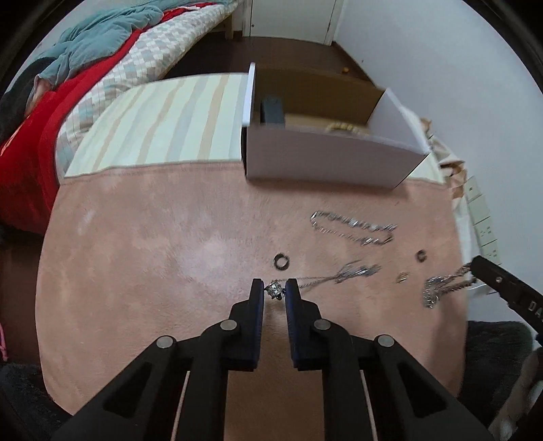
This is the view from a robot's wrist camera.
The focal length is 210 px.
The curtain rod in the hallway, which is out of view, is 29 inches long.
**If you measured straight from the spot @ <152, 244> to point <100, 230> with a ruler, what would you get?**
~2.9 inches

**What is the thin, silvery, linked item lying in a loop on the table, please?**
A chain, like a bracelet

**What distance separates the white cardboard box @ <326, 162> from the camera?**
~7.1 inches

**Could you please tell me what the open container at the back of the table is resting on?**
The table and its striped covering

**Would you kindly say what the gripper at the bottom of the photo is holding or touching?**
A small, shiny silver piece of jewellery

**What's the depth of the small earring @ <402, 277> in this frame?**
~7.2 inches

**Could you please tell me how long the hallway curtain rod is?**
29 inches

